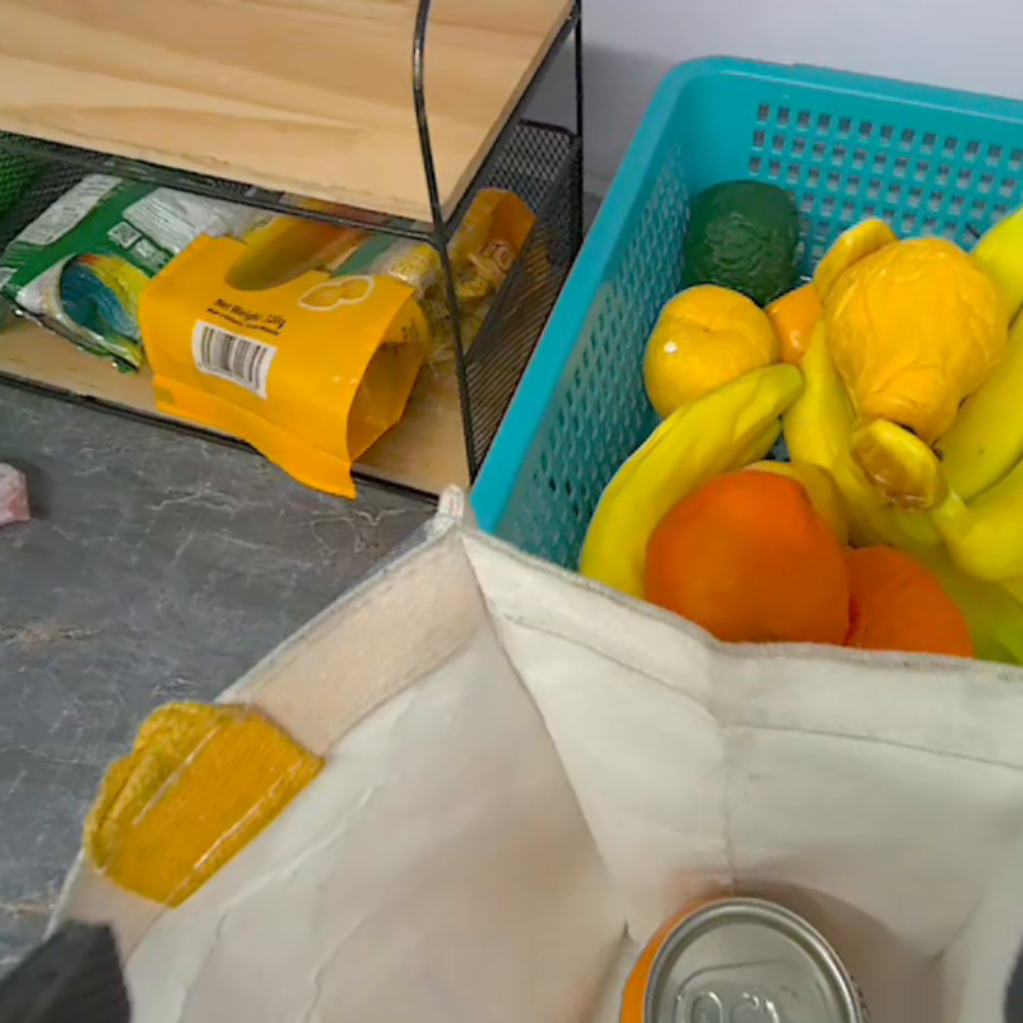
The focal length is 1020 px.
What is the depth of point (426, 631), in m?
0.225
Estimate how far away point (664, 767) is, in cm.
24.6
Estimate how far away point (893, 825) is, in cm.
22.1
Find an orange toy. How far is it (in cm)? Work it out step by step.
Location: (744, 550)
Edge pixels: (646, 554), (843, 558)
Apparent size = sqrt((843 - 646)**2 + (558 - 554)**2) = 197 px
Actual size ~ 6.8 cm
Distance from the camera = focal length * actual size / apparent size = 1020 * 6.8 / 197 = 35.2 cm
